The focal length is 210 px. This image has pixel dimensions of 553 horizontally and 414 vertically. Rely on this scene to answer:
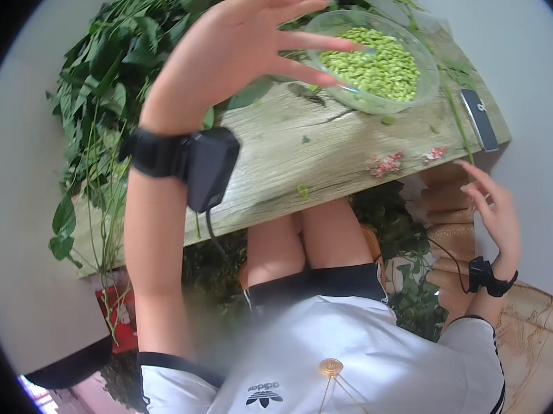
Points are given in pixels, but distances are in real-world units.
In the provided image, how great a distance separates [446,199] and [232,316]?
3.723 feet

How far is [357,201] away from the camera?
3.390 ft

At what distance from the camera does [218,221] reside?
315 millimetres

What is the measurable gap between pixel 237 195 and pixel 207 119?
0.137 metres

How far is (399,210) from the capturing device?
0.978 meters

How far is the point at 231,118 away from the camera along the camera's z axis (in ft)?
1.071

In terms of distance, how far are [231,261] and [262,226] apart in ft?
1.834

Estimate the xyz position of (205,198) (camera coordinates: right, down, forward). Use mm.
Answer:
(-55, -7, 160)

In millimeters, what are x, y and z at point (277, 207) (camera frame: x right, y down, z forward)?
(1, 1, 306)

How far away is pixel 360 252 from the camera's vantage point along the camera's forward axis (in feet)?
1.552

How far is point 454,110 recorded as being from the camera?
263 mm

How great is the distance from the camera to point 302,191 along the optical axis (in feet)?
0.984

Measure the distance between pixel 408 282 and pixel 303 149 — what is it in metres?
1.057

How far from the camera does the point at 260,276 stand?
49.9cm

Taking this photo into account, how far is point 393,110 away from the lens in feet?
0.959

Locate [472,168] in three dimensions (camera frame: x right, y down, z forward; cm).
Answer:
(28.0, -5.6, 20.4)
